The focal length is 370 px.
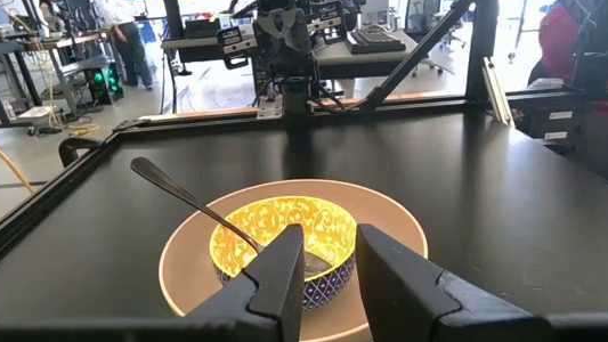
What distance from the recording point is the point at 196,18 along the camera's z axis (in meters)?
1.202

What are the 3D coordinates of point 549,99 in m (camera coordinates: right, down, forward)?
(0.516, -0.150, 0.782)

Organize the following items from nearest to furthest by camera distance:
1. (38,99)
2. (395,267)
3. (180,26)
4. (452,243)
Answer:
(395,267), (452,243), (180,26), (38,99)

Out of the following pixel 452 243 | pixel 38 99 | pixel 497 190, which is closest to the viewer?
pixel 452 243

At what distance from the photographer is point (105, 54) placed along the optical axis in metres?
4.339

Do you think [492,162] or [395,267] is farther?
[492,162]

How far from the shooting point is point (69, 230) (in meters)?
0.447

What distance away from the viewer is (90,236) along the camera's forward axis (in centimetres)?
43.2

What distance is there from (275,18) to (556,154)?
0.451 metres

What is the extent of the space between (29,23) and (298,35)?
178.15 inches

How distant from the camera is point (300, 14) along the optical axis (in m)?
0.512

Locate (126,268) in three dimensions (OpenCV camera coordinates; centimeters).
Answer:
(-18.2, 10.0, 37.0)

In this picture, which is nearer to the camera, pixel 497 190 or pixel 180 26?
pixel 497 190

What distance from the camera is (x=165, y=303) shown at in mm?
322

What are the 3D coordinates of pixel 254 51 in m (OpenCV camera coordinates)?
(-0.073, -0.177, 0.551)

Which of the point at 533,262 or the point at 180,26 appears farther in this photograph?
the point at 180,26

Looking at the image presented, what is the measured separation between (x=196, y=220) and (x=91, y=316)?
0.394 ft

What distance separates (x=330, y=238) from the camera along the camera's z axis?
0.321 metres

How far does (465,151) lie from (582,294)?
311mm

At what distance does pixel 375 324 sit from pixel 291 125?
674 mm

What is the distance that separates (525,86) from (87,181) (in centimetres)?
92.9

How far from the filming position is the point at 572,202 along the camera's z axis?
0.427 metres

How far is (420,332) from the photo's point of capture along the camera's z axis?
0.209 ft
